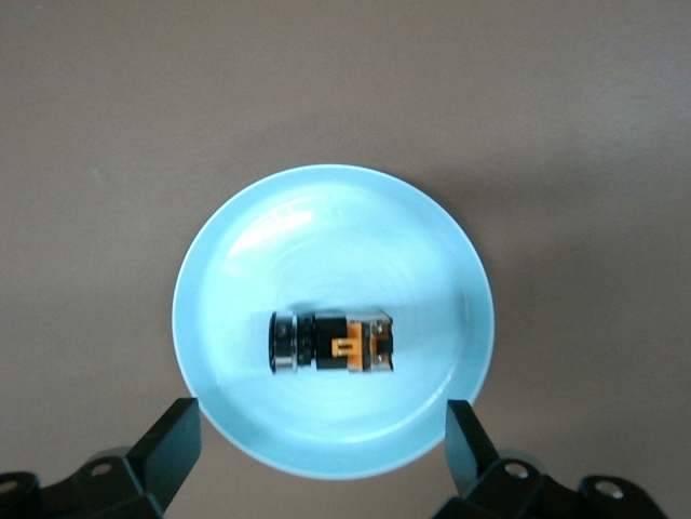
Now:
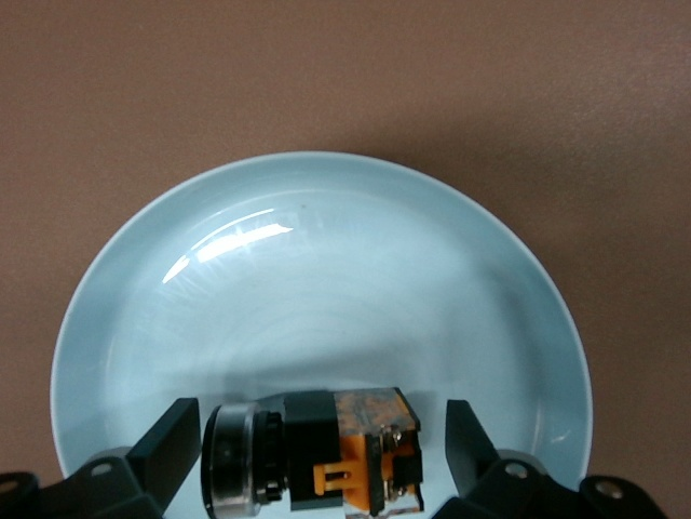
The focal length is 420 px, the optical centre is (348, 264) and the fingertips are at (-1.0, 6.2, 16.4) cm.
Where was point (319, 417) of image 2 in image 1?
[335, 317]
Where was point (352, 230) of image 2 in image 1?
[362, 217]
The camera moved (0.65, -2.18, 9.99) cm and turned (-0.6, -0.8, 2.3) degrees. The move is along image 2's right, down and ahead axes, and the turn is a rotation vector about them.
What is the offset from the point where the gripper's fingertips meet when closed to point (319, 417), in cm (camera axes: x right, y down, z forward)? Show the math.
Match in image 1: (335, 317)
Lens distortion: small
With the camera's turn undone = (335, 317) rotated by (0.6, 0.8, -2.3) degrees = (343, 313)
Disparity in y = 313 - 417 = -104 px
Pixels from centre = 313 - 264 = 49 px
Depth = (focal length * move down - pixels from centre * move ahead) / disparity = (420 * (-2.18) - 49 * 9.99) / (-104) = (-915.6 - 489.51) / (-104) = -1405.11 / (-104) = 13.5 cm
Right of the camera = (x - centre x) * depth / focal length = (319 - 348) * 13.5 / 420 = -0.9 cm
Down from the camera = (y - centre y) * depth / focal length = (417 - 264) * 13.5 / 420 = 4.9 cm
From the fingertips = (right, down, depth) - fingertips = (-0.9, 4.9, 13.5) - (-1.0, 6.2, 16.4) = (0.1, -1.3, -2.9) cm
Between the fingers? maybe
